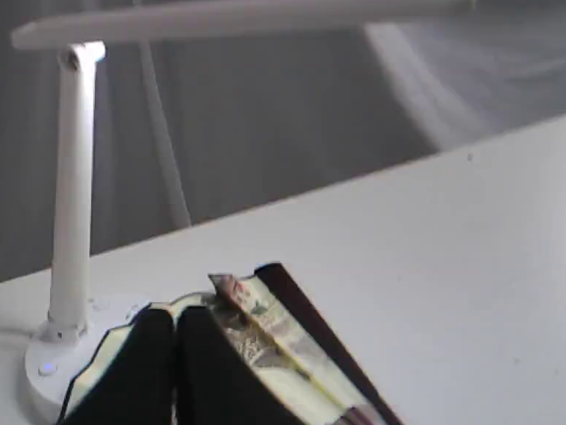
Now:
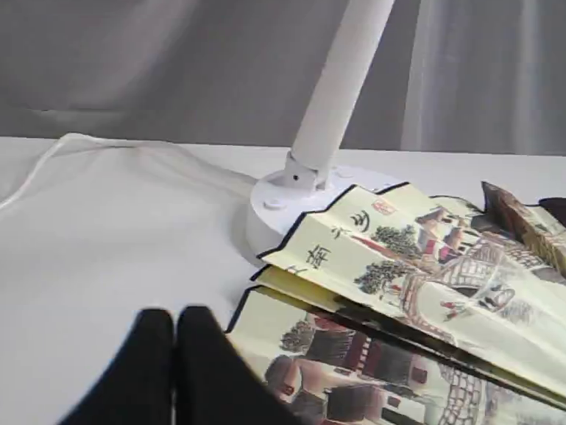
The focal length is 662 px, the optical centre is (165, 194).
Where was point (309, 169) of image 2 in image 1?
[69, 325]
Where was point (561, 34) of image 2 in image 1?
[259, 49]
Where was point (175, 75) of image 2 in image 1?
out of view
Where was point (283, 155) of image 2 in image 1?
[49, 281]
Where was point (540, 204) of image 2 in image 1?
[256, 274]
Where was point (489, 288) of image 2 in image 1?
hidden
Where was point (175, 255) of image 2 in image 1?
out of view
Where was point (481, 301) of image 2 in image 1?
hidden
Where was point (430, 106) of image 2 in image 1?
[174, 130]
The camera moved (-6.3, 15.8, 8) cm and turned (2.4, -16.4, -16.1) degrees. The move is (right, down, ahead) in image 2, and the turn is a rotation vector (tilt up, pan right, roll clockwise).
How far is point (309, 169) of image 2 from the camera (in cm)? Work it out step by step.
In image 1: (69, 325)
Lens distortion: small
Corrected for the turn = (69, 325) rotated by (-2.4, 16.4, 16.1) degrees = (221, 347)
Disparity in y = 347 - 169 = 178 px
Pixels from centre = 347 - 194 = 153 px
Depth = (focal length × move down - pixels from centre × move ahead) / disparity = (662 × 15.8 - 153 × 8) / 178 = (10459.6 - 1224) / 178 = 9235.6 / 178 = 51.9 cm
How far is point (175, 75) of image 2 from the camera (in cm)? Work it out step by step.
In image 1: out of view, so can't triangulate
Depth ≈ 126.4 cm
